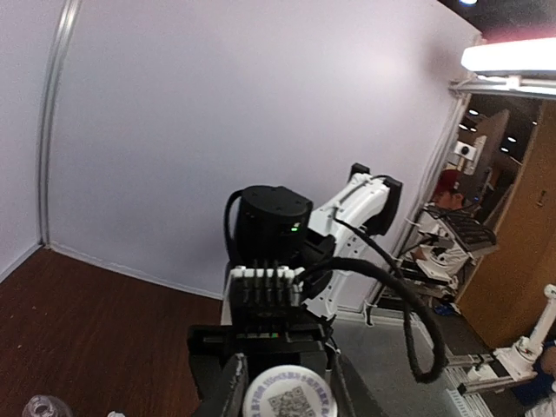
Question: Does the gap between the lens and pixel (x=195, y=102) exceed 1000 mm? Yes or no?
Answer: no

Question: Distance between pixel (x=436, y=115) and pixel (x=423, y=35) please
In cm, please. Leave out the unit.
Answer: 21.6

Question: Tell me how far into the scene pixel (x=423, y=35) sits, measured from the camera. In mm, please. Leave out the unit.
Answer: 583

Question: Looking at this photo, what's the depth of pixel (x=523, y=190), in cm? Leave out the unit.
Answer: 214.2

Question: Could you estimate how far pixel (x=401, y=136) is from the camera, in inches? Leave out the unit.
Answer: 26.8

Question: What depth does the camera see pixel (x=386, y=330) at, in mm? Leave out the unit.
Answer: 817

